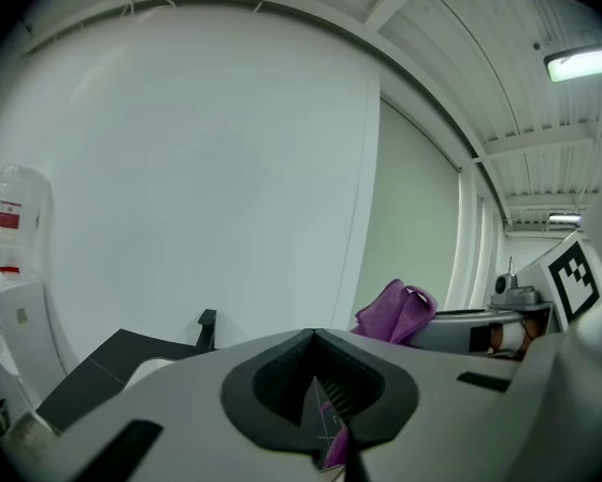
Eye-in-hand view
**Question:** How much farther away does the surface at (413, 267) sit than the surface at (165, 227)?
**Answer:** Estimated 652 mm.

**Question:** How far from the camera would you say the surface at (356, 297) is?
**Answer:** Around 979 mm.

**Question:** Along the viewing direction, how far away is the surface at (382, 168)?
**Answer:** That's 1056 mm.

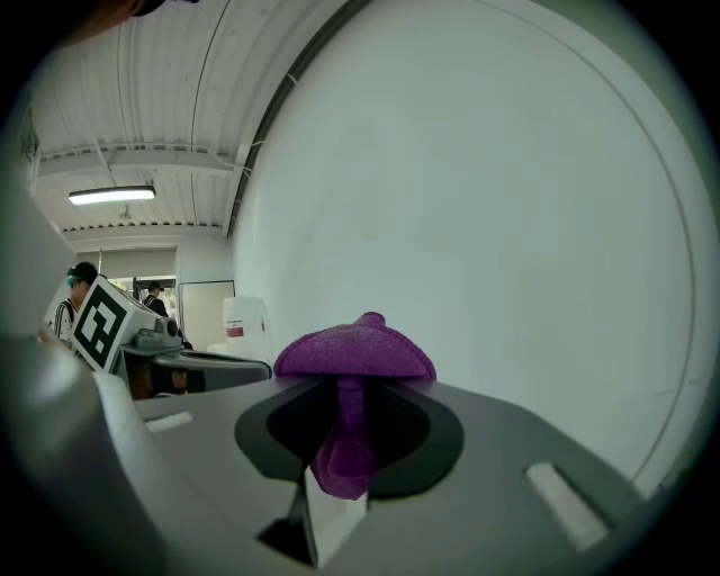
**Question:** How far from the camera would you say the surface at (449, 351) is?
**Answer:** Around 274 mm.

**Question:** Along the viewing direction, how far away is the surface at (270, 156)?
**Answer:** That's 1048 mm.

